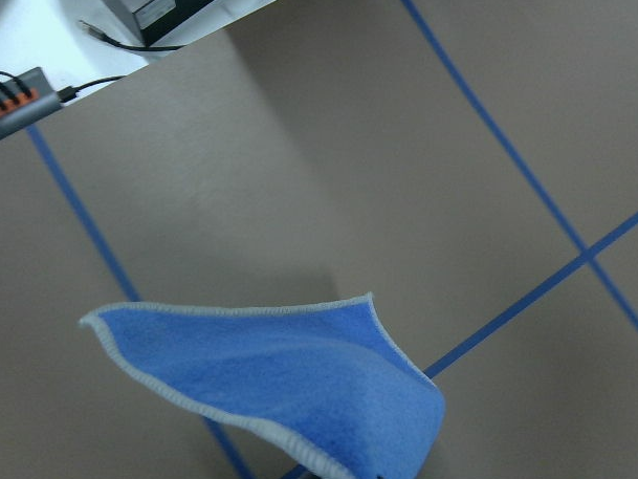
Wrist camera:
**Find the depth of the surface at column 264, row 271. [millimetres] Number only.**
451

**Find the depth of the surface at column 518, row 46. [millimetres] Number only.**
535

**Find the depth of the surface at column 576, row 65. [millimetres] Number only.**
541

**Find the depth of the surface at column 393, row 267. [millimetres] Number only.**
469

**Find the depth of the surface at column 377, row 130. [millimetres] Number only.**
493

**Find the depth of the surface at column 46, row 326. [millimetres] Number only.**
417

